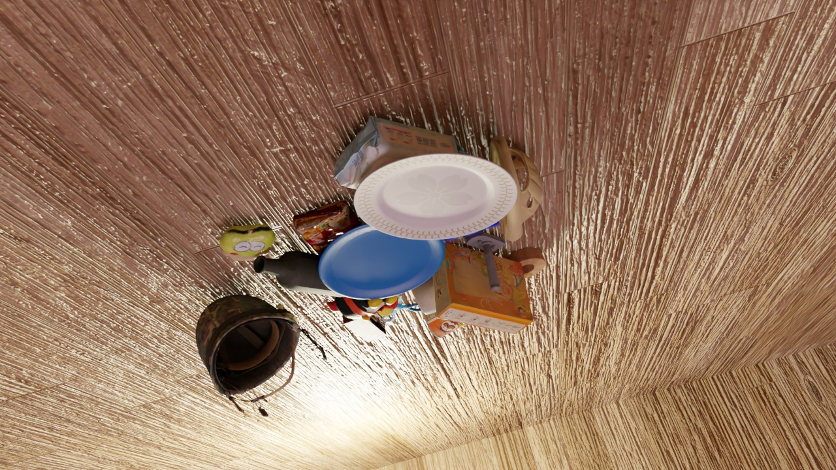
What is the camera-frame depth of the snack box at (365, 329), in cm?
140.5
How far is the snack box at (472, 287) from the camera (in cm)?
122.0
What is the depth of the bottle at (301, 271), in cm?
108.6
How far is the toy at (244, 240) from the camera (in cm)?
101.2
